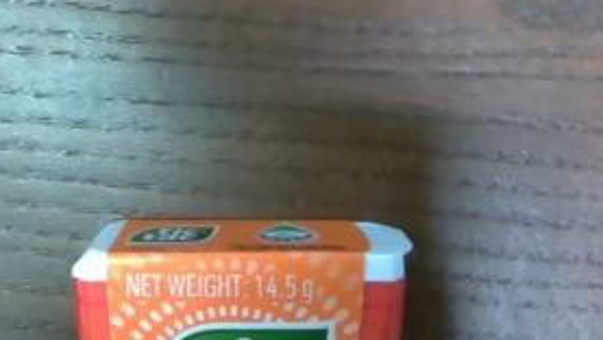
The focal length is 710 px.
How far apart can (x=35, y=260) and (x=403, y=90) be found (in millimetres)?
52

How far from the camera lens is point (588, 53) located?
9.1 cm

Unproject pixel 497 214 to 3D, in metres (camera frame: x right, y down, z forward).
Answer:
(0.025, 0.006, 0.094)

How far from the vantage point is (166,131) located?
0.088 metres

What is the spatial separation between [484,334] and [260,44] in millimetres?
48

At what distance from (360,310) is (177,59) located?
0.037 m

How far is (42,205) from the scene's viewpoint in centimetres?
8.8

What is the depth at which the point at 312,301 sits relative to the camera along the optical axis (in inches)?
3.04

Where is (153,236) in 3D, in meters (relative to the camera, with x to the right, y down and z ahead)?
(-0.018, 0.008, 0.082)

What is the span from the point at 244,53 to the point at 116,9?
0.055ft

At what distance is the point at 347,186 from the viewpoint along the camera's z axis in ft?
0.299

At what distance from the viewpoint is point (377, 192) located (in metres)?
0.092

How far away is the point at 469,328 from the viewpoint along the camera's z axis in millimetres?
96

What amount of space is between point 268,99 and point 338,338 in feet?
0.099

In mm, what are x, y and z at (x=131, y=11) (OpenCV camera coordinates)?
(-21, -19, 85)

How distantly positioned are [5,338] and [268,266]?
4.0 cm

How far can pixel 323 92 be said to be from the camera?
8.9cm

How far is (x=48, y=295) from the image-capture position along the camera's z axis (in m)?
0.089
